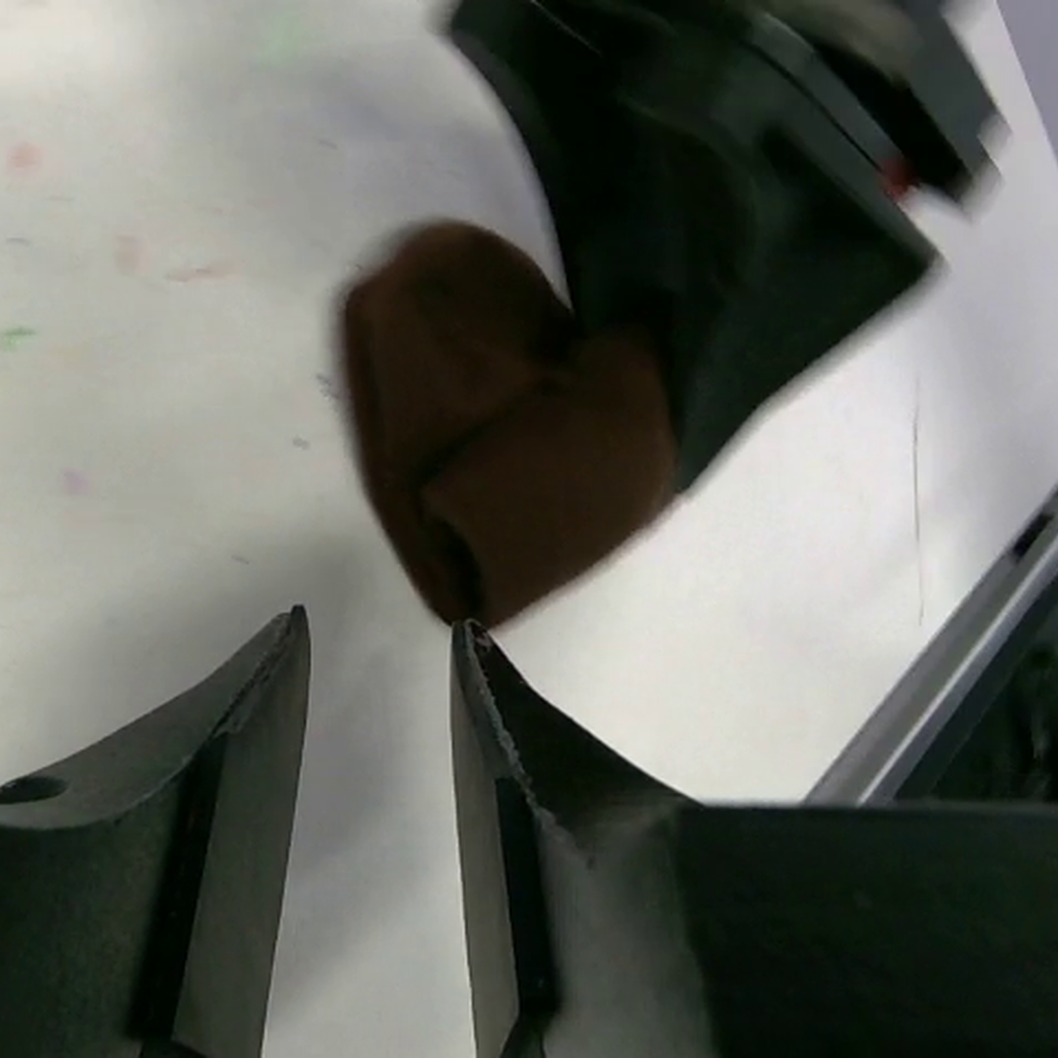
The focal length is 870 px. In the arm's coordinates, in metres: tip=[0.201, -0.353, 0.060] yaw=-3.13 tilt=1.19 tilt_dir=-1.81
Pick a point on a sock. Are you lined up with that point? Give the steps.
Sock: at (494, 430)
Going straight down, the gripper lands at: (270, 656)
Offset right in the image ≈ 0.043 m
Offset up in the image ≈ 0.054 m
Image right, in the arm's axes = (cos(yaw), sin(yaw)) = (cos(-3.13), sin(-3.13)) = (-1.000, -0.012)
Image up, in the arm's axes = (-sin(yaw), cos(yaw)) = (0.012, -1.000)
Move = offset right · image right + offset up · image up = 0.043 · (-1.000, -0.012) + 0.054 · (0.012, -1.000) = (-0.042, -0.055) m
Target = tip + move = (0.201, -0.353) + (-0.042, -0.055) = (0.159, -0.408) m
Length of the move = √((-0.042)² + (-0.055)²) = 0.069 m
Lined up (within 0.02 m)? 0.069 ≥ 0.02, so no
